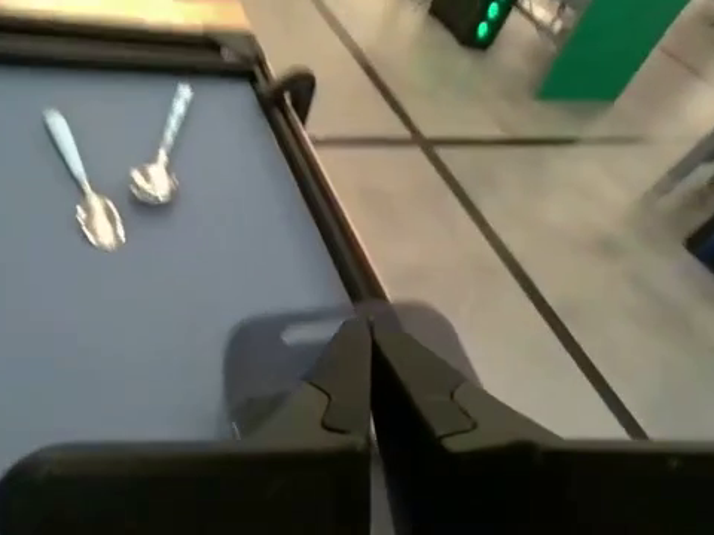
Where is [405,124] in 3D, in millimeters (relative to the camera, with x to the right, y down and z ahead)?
(217, -659, 2264)

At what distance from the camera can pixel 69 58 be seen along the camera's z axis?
434 millimetres

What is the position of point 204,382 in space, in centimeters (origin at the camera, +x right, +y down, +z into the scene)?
(-9.8, 7.4, 30.2)

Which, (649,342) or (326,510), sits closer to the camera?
(326,510)

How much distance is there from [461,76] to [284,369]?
9.242 ft

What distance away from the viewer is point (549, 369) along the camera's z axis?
160.5cm

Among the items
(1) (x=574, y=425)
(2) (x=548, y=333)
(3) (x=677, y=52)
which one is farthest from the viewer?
(3) (x=677, y=52)

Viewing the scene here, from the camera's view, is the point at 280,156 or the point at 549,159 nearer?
the point at 280,156

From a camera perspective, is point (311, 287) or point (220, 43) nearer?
point (311, 287)

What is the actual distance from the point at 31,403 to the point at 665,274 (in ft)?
7.996

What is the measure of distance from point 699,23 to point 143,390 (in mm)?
6112

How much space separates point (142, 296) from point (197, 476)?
32.0 centimetres

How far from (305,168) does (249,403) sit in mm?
263

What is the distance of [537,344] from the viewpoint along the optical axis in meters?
1.653

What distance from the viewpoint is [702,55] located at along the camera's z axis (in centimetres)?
433.8

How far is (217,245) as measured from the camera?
14.68 inches

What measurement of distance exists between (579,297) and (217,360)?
1.812 meters

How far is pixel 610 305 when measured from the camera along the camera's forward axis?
191.9cm

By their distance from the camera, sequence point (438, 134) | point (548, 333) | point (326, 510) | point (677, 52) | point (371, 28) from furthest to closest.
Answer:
1. point (677, 52)
2. point (371, 28)
3. point (438, 134)
4. point (548, 333)
5. point (326, 510)

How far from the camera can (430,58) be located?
2793 mm

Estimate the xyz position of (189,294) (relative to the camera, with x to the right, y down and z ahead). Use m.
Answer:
(-0.120, 0.020, 0.338)

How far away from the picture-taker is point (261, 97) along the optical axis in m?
0.502

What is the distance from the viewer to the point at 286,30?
247.0 cm
